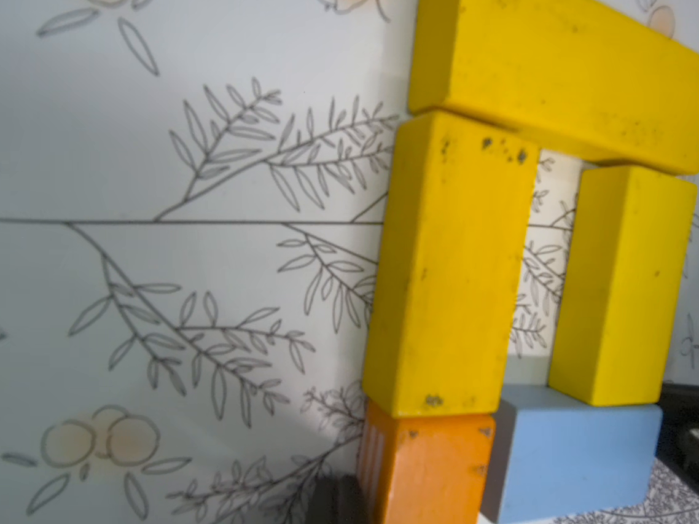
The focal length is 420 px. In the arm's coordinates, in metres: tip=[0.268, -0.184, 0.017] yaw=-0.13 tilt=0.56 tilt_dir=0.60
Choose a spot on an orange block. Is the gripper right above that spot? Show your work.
Orange block: pixel (421, 457)
Spot straight below the gripper: (327, 491)
Gap right in the image ≈ 0.016 m
Gap up in the image ≈ 0.012 m
Image right, in the arm's axes = (cos(yaw), sin(yaw)) = (cos(-0.13), sin(-0.13)) = (0.992, -0.130)
Image up, in the arm's axes = (-sin(yaw), cos(yaw)) = (0.130, 0.992)
Move = gap right * image right + gap up * image up = 0.016 * (0.992, -0.130) + 0.012 * (0.130, 0.992) = (0.017, 0.010) m
New position = tip + move = (0.268, -0.184) + (0.017, 0.010) = (0.285, -0.174) m
Length of the move = sqrt(0.017^2 + 0.010^2) = 0.01972 m
Lined up (within 0.02 m)? 0.01972 < 0.02, so yes
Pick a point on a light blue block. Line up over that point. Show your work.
Light blue block: pixel (572, 452)
Spot straight below the gripper: (327, 491)
Gap right in the image ≈ 0.062 m
Gap up in the image ≈ 0.002 m
Image right, in the arm's axes = (cos(yaw), sin(yaw)) = (cos(-0.13), sin(-0.13)) = (0.992, -0.130)
Image up, in the arm's axes = (-sin(yaw), cos(yaw)) = (0.130, 0.992)
Move = gap right * image right + gap up * image up = 0.062 * (0.992, -0.130) + 0.002 * (0.130, 0.992) = (0.062, -0.006) m
New position = tip + move = (0.268, -0.184) + (0.062, -0.006) = (0.330, -0.190) m
Length of the move = sqrt(0.062^2 + (-0.006)^2) = 0.062 m
Lined up before moving (within 0.02 m)? 0.062 >= 0.02, so no
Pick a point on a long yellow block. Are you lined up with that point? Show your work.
Long yellow block: pixel (634, 216)
Spot straight below the gripper: (327, 491)
Gap right in the image ≈ 0.080 m
Gap up in the image ≈ 0.059 m
Image right, in the arm's axes = (cos(yaw), sin(yaw)) = (cos(-0.13), sin(-0.13)) = (0.992, -0.130)
Image up, in the arm's axes = (-sin(yaw), cos(yaw)) = (0.130, 0.992)
Move = gap right * image right + gap up * image up = 0.080 * (0.992, -0.130) + 0.059 * (0.130, 0.992) = (0.087, 0.048) m
New position = tip + move = (0.268, -0.184) + (0.087, 0.048) = (0.355, -0.136) m
Length of the move = sqrt(0.087^2 + 0.048^2) = 0.099 m
Lined up (within 0.02 m)? 0.099 >= 0.02, so no
